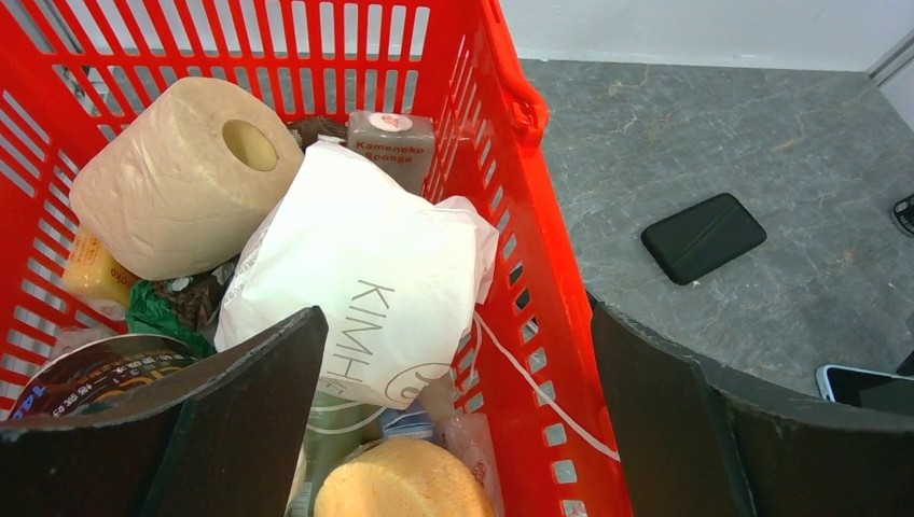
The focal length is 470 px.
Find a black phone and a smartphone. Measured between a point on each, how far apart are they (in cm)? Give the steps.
Black phone: at (712, 232), depth: about 53.3 cm
Smartphone: at (874, 390), depth: about 47.3 cm
Offset across the image: about 21.4 cm
Depth offset = 53.3 - 47.3 = 6.0 cm
Total distance = sqrt(offset across the image^2 + depth offset^2) = sqrt(21.4^2 + 6.0^2) = 22.2 cm
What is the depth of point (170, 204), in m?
0.28
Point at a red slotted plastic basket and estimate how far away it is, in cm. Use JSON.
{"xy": [407, 56], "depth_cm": 33.9}
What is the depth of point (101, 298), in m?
0.32
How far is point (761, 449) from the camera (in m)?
0.07
